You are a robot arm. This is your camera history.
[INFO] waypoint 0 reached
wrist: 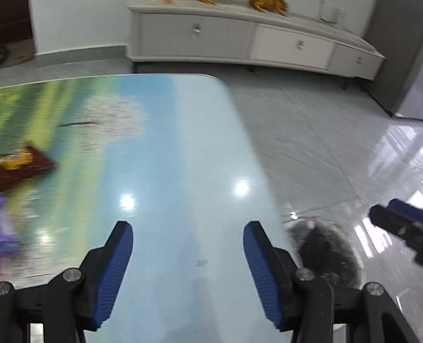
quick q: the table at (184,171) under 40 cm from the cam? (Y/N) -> Y
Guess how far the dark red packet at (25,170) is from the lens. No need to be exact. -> 22 cm
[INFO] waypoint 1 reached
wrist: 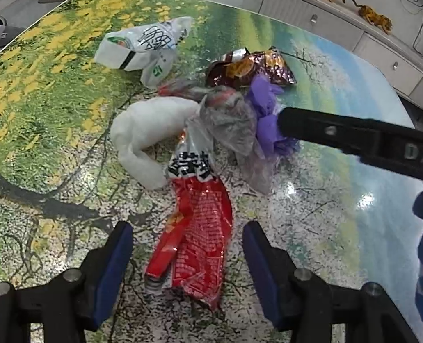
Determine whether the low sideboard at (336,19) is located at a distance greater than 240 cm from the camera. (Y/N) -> N
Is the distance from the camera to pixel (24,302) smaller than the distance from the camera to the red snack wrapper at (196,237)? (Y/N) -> Y
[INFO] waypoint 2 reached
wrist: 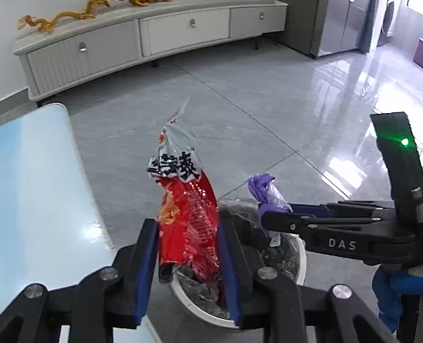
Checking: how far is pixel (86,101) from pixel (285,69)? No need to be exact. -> 125 cm
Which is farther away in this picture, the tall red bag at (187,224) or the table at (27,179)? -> the table
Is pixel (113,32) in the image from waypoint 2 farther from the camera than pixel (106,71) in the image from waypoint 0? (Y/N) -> N
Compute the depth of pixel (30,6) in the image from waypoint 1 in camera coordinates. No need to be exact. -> 116 cm
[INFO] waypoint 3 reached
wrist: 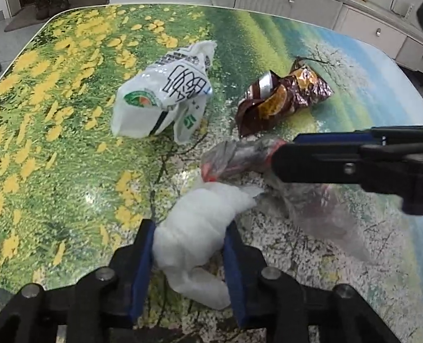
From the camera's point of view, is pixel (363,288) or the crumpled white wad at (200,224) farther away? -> pixel (363,288)
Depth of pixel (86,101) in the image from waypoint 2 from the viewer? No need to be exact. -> 118 cm
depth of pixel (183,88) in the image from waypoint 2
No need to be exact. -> 128 cm
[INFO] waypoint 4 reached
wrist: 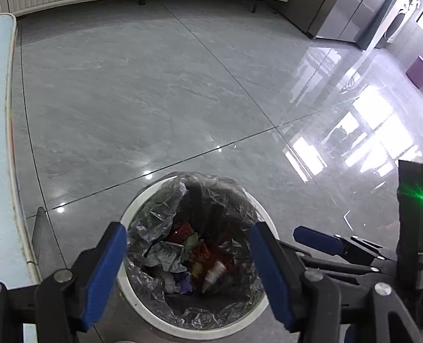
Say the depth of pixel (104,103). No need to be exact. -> 74 cm
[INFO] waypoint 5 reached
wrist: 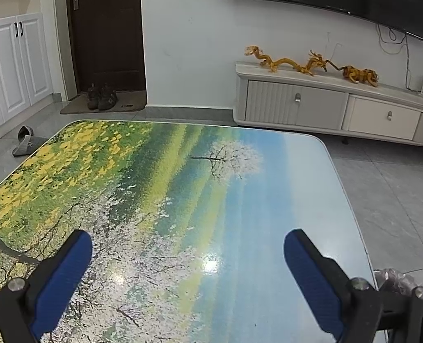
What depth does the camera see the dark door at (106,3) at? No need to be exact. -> 177 cm
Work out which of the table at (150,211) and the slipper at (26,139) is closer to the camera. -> the table
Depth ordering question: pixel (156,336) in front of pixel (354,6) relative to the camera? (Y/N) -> Y
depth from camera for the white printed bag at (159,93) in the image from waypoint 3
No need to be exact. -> 13 cm
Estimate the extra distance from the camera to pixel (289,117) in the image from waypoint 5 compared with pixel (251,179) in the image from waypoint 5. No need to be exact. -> 93 cm
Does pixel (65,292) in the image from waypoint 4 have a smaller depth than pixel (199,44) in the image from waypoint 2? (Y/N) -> Y
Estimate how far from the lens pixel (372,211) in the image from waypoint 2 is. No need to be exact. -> 19 cm
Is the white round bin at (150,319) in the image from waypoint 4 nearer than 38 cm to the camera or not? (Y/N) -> Y
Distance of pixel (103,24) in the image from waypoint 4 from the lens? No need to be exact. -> 95 cm
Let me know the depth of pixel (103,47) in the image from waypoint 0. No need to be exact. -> 128 cm
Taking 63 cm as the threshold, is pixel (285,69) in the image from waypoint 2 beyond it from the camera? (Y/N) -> Y
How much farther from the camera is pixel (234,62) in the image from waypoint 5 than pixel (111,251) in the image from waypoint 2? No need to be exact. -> 124 cm
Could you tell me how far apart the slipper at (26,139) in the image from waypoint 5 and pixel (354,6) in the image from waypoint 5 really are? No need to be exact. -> 220 cm
